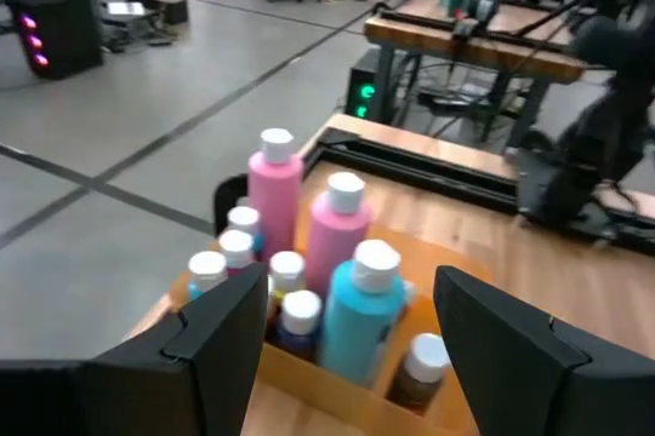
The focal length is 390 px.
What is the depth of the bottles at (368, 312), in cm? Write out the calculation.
Physical size ≈ 4.8 cm
Opposite edges: (328, 294), (395, 325)
Size in the image = √((395 − 328)² + (325 − 294)²) = 74 px
Distance = focal length × physical size ÷ size in the image = 390 × 4.8 ÷ 74 = 25.3 cm
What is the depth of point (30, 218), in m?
1.65
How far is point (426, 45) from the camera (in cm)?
141.0
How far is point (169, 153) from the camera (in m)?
2.14
